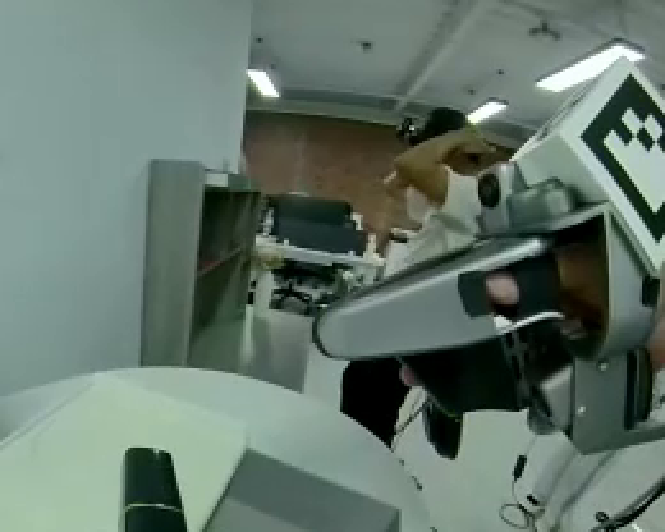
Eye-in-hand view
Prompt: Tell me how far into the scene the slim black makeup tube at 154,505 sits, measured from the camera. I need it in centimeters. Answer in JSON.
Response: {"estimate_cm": 9.8}

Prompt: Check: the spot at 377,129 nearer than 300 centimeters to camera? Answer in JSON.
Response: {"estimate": false}

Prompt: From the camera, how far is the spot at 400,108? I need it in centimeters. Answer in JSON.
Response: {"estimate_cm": 503.8}

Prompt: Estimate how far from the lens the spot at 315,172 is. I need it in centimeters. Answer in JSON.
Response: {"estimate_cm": 509.1}

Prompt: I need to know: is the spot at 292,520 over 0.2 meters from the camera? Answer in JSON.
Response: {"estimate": true}

